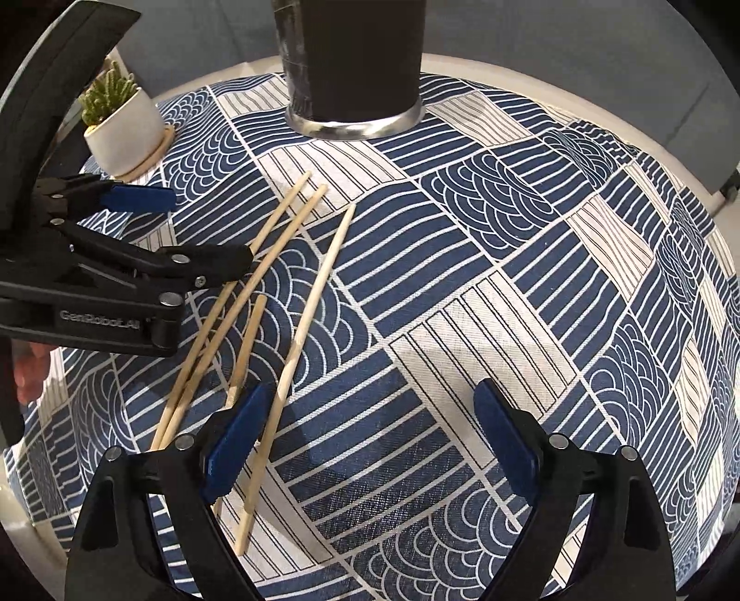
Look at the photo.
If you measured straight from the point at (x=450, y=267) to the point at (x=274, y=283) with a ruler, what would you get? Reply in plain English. roughly 8.9 cm
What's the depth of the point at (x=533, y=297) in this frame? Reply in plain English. Its depth is about 13.3 cm.
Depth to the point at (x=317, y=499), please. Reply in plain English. Estimated at 10.0 cm.
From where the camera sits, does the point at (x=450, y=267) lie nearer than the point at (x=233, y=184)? yes
